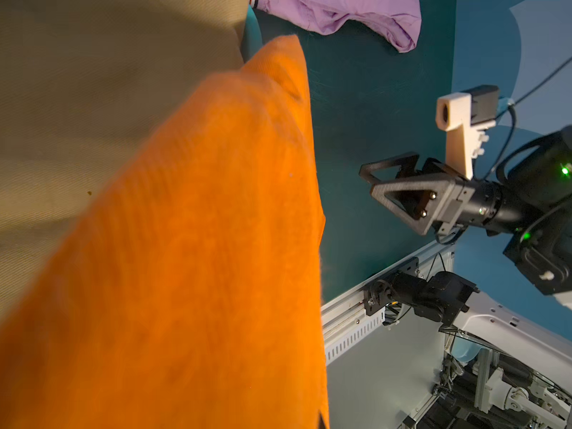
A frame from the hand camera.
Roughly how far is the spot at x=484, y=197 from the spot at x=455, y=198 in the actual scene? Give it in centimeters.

About 4.4 cm, straight-line.

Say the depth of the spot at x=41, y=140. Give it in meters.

Roughly 0.163 m from the viewpoint.

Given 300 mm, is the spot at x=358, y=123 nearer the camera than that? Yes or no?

No.

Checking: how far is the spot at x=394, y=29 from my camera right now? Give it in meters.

Around 0.439 m.

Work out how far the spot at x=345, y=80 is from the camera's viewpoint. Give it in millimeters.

Close to 405 mm.

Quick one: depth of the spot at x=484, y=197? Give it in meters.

Roughly 0.289 m from the viewpoint.

